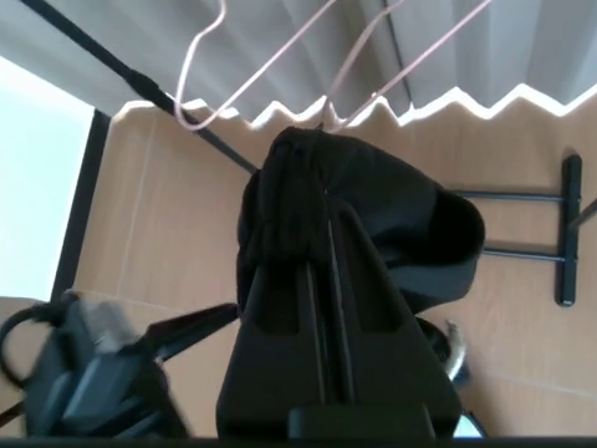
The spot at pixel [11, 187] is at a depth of 5 feet.
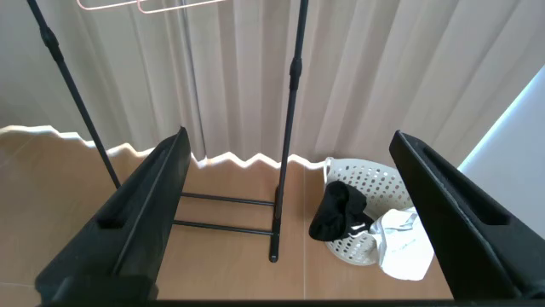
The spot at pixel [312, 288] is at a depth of 4 feet.
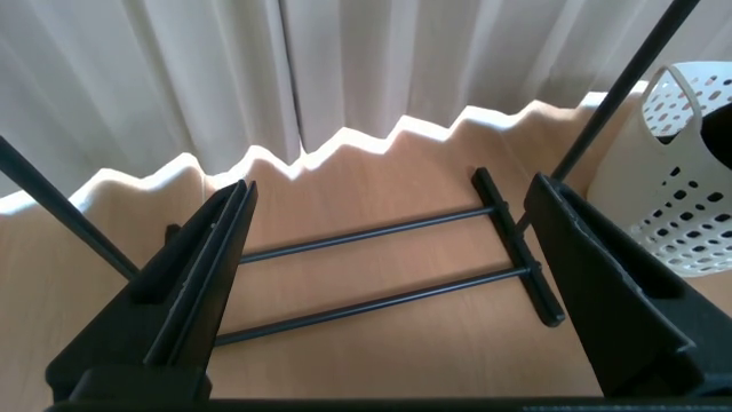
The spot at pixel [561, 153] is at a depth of 3 feet.
